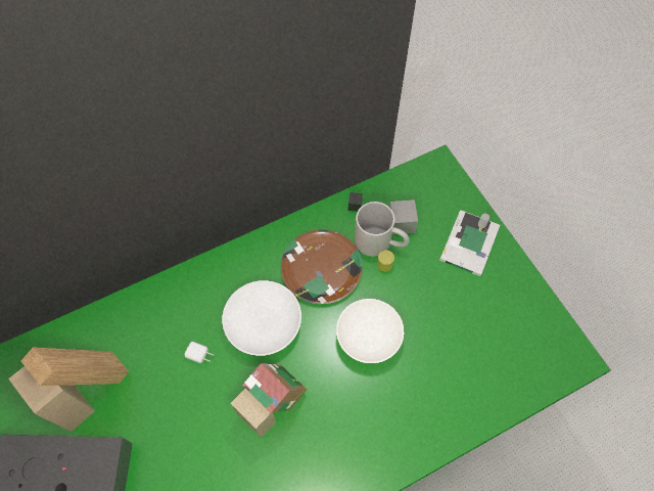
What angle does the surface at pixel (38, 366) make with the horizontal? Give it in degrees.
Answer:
21 degrees.
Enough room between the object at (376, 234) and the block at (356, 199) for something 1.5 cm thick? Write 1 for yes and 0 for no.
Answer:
1
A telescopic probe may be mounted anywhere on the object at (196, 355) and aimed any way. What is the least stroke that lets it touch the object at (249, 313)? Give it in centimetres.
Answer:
4.2 cm.
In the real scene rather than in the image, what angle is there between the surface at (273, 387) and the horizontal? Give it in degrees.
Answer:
19 degrees.
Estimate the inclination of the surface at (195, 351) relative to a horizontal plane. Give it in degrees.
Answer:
0 degrees.
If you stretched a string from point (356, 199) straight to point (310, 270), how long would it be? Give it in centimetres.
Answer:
17.6 cm.
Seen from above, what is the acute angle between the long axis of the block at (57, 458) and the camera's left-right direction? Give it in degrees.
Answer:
1 degree.
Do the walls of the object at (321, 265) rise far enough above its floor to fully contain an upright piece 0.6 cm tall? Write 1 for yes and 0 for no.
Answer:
1
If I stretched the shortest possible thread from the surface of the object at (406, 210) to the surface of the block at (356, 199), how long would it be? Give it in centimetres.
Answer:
5.8 cm.
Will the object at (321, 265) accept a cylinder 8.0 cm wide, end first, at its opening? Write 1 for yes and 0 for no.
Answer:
1
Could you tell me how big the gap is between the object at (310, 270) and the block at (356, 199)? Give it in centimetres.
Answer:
6.3 cm.
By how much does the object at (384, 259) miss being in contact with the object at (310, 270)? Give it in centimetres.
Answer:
3.0 cm.
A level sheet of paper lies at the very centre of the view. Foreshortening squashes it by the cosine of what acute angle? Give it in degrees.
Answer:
26 degrees.
